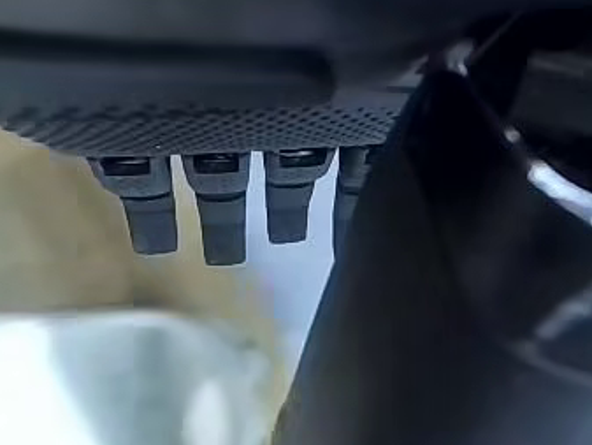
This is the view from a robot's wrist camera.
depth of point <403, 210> Close to 6.5 centimetres.
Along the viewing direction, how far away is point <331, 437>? Its depth is about 7.6 centimetres.
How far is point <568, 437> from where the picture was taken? Somewhere near 5.9 centimetres.
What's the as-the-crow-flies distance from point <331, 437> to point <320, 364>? Looks like 1.0 centimetres.
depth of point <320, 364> Depth: 7.9 centimetres.
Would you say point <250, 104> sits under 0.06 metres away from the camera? no
